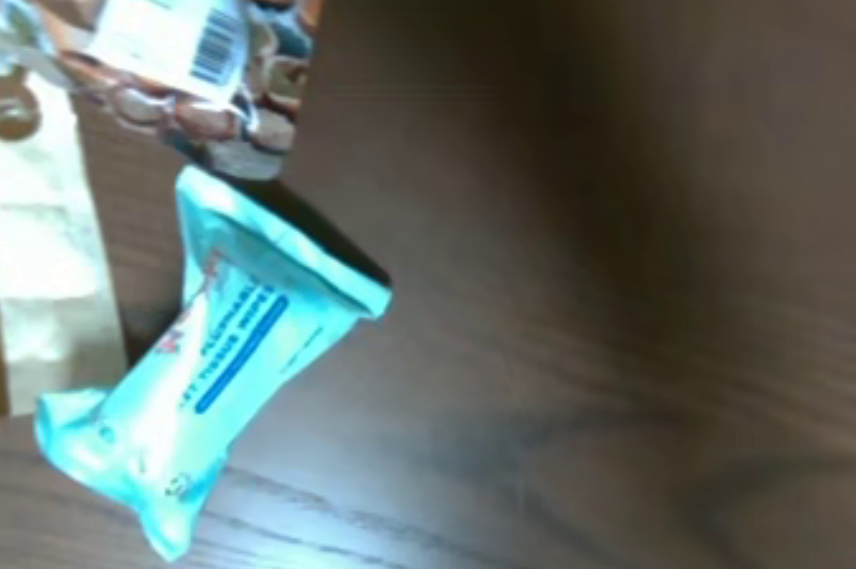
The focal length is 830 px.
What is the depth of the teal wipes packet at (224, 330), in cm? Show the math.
Actual span ≈ 11.6 cm
Endpoints: (116, 499), (292, 226)
Span in pixels = √((292 - 116)² + (499 - 226)²) = 325 px
Distance from the camera = focal length × actual span / span in pixels = 830 × 11.6 / 325 = 29.6 cm
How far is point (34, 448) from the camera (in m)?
0.331
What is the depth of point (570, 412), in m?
0.329
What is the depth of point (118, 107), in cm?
28.2
